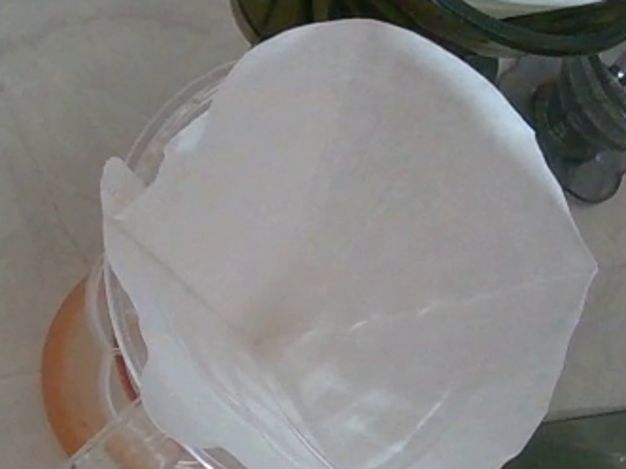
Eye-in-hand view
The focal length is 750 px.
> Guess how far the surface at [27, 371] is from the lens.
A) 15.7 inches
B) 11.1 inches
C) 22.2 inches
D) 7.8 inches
B)
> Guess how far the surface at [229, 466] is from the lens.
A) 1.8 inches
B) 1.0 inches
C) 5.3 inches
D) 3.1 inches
C)
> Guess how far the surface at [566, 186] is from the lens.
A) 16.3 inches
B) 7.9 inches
A)
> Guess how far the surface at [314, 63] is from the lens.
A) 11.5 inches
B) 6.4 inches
B)
